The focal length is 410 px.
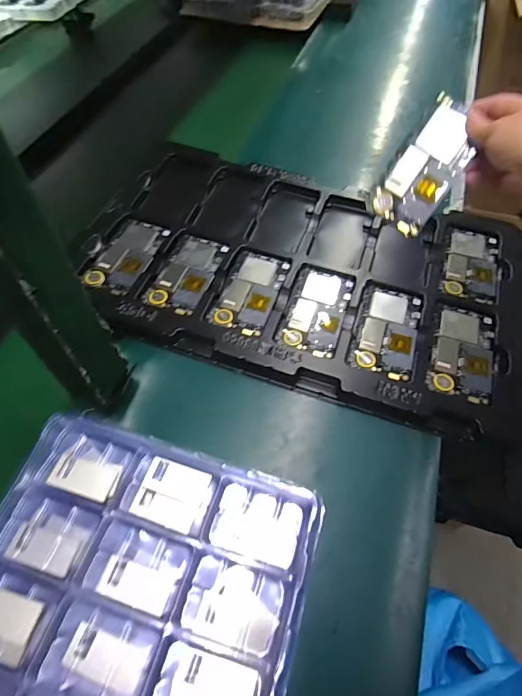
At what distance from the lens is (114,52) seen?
108.2 centimetres

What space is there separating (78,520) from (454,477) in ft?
1.55

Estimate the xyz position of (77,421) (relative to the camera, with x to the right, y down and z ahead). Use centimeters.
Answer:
(-13.4, 5.4, 30.0)

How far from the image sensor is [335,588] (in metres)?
0.34

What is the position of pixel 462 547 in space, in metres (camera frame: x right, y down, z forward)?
(0.537, 0.532, 1.090)

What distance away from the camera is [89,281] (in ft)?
1.61

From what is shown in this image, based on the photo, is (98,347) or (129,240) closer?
(98,347)

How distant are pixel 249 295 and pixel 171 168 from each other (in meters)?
0.27

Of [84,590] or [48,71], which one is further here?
[48,71]

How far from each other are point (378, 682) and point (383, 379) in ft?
0.83

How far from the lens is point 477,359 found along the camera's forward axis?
1.478 ft

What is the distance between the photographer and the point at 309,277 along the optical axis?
0.52 meters

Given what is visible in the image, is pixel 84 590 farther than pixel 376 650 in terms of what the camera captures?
No

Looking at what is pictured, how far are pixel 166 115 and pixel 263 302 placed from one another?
27.02 inches

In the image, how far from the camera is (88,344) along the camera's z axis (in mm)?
337

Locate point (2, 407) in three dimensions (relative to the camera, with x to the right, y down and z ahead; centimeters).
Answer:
(-31.6, 7.2, 50.0)

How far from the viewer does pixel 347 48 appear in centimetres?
89.3

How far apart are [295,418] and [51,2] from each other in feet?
3.94

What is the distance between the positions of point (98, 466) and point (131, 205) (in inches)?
15.74

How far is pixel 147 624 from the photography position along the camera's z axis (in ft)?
0.80

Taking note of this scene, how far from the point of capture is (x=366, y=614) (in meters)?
0.32

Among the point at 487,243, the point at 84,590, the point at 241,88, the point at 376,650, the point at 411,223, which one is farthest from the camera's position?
the point at 241,88

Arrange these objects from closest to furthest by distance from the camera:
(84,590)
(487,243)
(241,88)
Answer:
(84,590)
(487,243)
(241,88)
